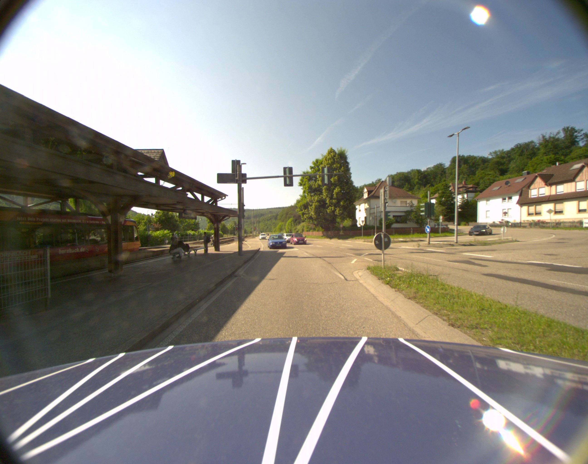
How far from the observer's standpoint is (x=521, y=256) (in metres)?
10.0

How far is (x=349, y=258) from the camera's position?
11.8 meters

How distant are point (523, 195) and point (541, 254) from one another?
43.2 meters

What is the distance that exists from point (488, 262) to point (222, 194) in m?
17.3

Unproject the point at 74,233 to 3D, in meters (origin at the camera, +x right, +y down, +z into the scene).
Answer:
(-17.19, -0.04, 16.10)

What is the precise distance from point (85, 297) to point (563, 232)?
41.6 metres

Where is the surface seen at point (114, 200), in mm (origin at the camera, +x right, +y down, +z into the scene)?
(-6823, -1283, 7781)

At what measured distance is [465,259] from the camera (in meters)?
9.93

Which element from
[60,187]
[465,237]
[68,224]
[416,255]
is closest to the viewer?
[60,187]

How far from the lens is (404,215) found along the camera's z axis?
116 ft

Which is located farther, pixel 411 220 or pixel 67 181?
pixel 411 220

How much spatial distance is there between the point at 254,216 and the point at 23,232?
212 feet

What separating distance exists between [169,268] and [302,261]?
686cm

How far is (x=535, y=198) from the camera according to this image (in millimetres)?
37110

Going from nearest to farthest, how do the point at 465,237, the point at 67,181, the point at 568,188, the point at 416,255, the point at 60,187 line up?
the point at 67,181
the point at 60,187
the point at 416,255
the point at 465,237
the point at 568,188

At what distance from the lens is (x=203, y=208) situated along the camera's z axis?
11.9 metres

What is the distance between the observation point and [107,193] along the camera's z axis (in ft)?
21.0

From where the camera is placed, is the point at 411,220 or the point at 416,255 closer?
the point at 416,255

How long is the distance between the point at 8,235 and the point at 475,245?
94.9 ft

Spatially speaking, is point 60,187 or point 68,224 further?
point 68,224

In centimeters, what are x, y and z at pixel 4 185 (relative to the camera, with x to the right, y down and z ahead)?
(-730, -124, 519)

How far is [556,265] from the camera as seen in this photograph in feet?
25.2

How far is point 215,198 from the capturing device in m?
17.2
